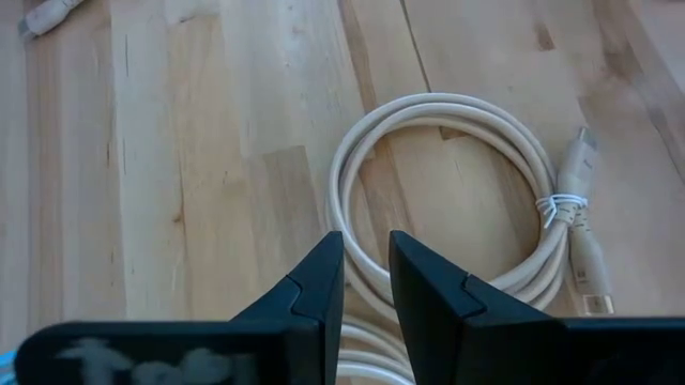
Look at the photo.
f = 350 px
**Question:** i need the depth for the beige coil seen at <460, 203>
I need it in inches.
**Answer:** 8.3 in or so.

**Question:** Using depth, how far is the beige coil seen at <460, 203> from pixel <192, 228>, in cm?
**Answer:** The distance is about 17.2 cm.

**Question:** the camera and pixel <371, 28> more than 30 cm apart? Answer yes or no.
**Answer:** no

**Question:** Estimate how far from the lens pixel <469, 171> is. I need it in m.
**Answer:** It's 0.215 m away.

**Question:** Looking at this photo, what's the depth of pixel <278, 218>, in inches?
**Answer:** About 8.8 in from the camera.

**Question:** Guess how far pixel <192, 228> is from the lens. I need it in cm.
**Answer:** It's roughly 22.9 cm from the lens.

